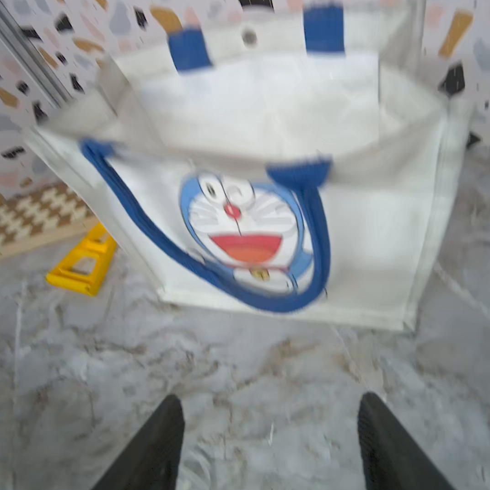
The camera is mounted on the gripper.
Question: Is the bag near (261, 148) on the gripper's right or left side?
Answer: Left.

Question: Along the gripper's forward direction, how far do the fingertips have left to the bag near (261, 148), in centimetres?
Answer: 31.8 centimetres along the approach axis.

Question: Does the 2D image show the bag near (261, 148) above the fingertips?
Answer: Yes.

